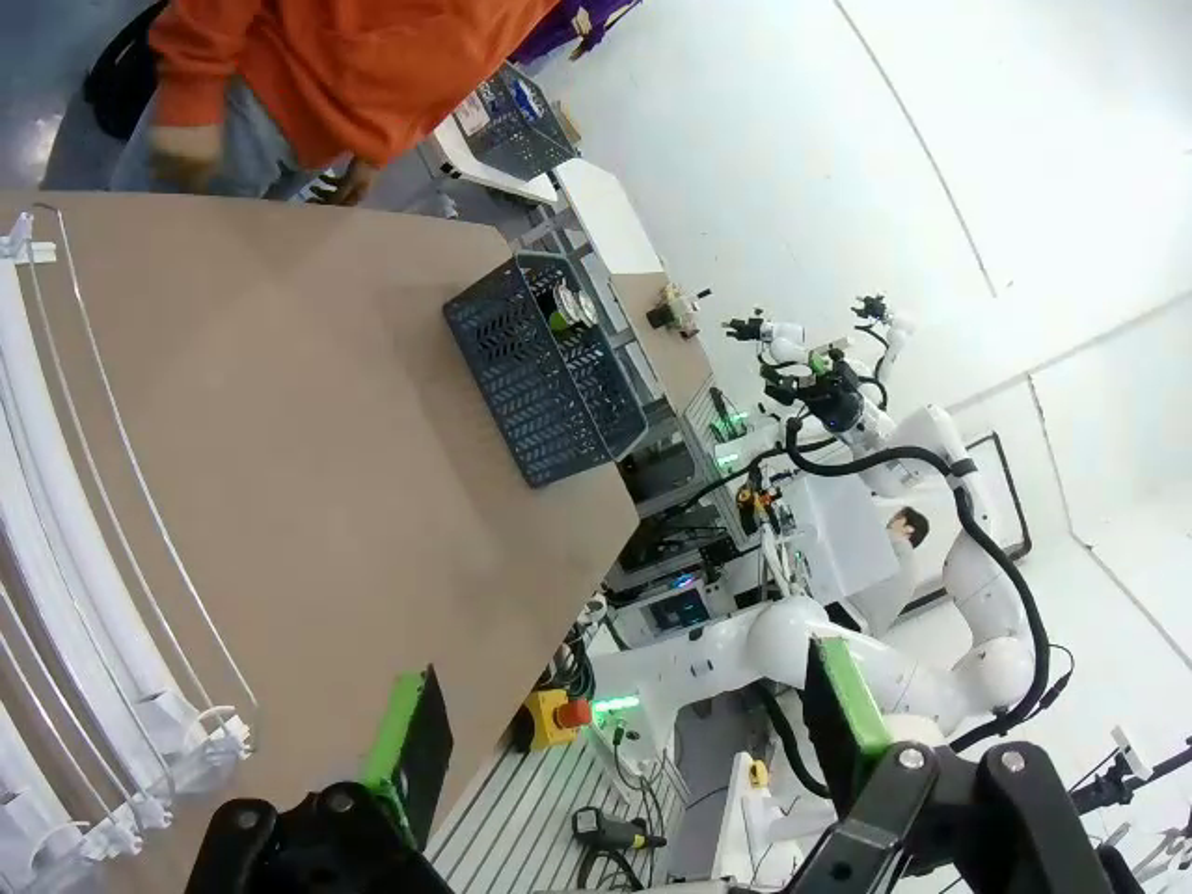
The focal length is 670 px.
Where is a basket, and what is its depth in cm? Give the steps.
Pixel: (561, 399)
Opposite edges: (496, 269), (594, 466)
Apparent size = √((594 - 496)² + (466 - 269)²) = 220 px
Actual size ≈ 28.1 cm
Distance = focal length · actual size / apparent size = 670 · 28.1 / 220 = 85.6 cm
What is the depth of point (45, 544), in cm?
29.7
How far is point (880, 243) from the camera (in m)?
3.669
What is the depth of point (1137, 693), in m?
2.364
